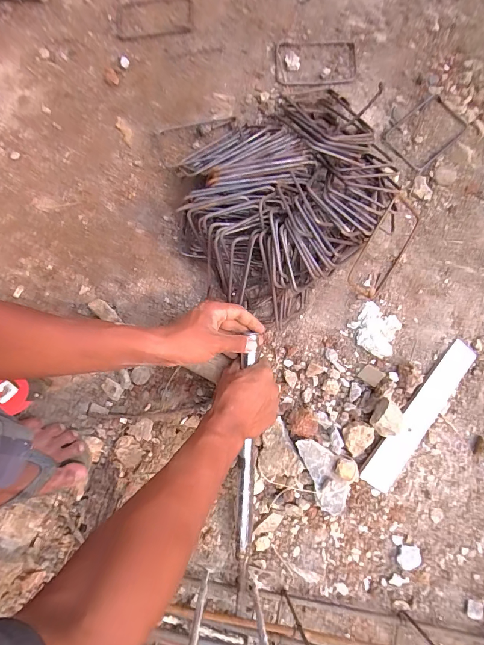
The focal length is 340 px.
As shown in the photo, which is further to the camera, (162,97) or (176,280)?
(162,97)

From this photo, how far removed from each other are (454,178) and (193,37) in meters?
0.54

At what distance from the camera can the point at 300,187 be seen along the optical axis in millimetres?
463

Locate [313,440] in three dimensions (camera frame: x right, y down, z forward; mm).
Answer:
(107, 176, 502)

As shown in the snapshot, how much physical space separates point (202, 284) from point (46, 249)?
26.0 centimetres

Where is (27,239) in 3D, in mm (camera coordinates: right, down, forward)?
(-352, -136, 555)

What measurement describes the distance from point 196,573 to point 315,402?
336 mm

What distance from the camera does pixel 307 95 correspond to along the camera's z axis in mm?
569

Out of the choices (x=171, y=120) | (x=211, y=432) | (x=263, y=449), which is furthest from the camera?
(x=171, y=120)

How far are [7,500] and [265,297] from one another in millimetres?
464

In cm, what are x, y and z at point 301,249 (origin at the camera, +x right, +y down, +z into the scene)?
(7.9, -9.6, 44.8)

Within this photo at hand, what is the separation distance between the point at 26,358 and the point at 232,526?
0.38 meters

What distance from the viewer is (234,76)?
60.5 centimetres

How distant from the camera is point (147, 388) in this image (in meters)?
0.56

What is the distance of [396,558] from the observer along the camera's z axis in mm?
528

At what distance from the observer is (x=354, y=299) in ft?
1.81

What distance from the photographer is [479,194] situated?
2.006 ft

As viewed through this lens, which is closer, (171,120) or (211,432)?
(211,432)

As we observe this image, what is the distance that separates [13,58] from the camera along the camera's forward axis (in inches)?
24.68

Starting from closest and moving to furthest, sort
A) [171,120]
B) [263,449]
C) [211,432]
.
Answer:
[211,432] → [263,449] → [171,120]

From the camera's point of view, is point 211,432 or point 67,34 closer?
point 211,432

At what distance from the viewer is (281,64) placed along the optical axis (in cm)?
60.3

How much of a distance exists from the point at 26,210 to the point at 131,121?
0.24 m
